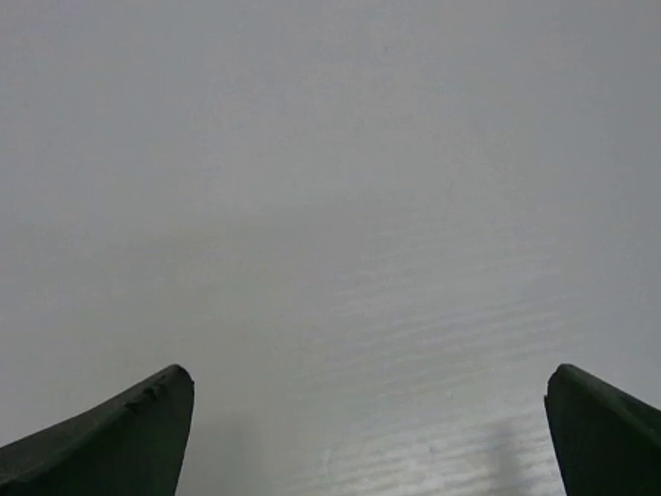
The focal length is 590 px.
Let me know the depth of the spot at pixel (299, 423). (in centimeters) A rough figure will do. 19 centimetres
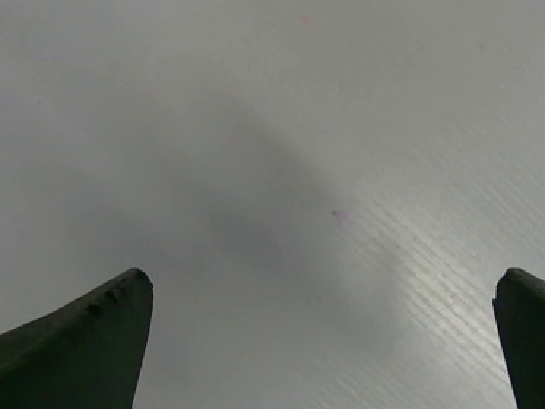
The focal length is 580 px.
Let me know the depth of the spot at pixel (352, 282). (in centimeters) A rough figure will do. 31 centimetres
